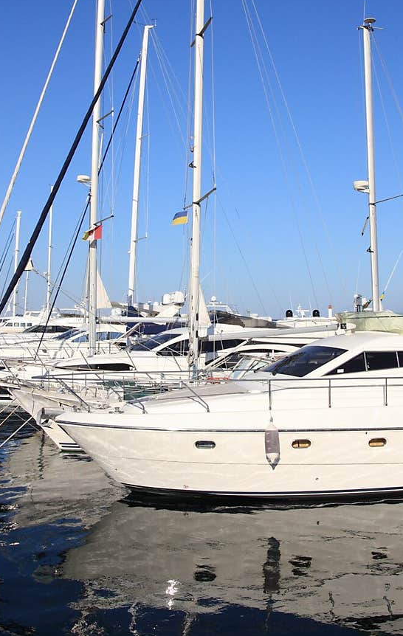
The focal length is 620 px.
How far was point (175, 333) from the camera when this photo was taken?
76.2 feet

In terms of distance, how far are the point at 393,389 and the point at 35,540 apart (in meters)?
6.37

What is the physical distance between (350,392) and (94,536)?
188 inches

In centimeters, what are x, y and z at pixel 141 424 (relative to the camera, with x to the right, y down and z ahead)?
(-97, 171, 1024)

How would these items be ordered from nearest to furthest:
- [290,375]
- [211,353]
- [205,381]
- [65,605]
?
1. [65,605]
2. [290,375]
3. [205,381]
4. [211,353]

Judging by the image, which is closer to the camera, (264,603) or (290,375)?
(264,603)

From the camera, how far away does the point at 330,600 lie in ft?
24.7

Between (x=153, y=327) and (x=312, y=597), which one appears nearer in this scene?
(x=312, y=597)

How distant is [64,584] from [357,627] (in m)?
3.51

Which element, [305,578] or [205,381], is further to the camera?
[205,381]

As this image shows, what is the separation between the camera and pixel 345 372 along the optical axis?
1131cm

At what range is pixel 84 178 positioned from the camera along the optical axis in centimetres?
2461

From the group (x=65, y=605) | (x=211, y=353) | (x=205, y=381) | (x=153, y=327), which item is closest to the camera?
(x=65, y=605)

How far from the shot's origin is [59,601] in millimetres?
7458

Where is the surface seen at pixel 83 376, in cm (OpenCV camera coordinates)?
(-344, 169, 1837)

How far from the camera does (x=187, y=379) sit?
17.1 metres

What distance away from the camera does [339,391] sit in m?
10.8

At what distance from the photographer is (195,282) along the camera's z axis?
15.7 meters

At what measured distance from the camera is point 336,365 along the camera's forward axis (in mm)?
11326

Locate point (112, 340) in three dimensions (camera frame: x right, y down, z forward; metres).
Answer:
(-3.28, 0.81, 23.10)

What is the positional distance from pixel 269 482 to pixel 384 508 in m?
2.04

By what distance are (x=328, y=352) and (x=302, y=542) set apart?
383cm

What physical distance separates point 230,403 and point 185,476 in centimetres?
136
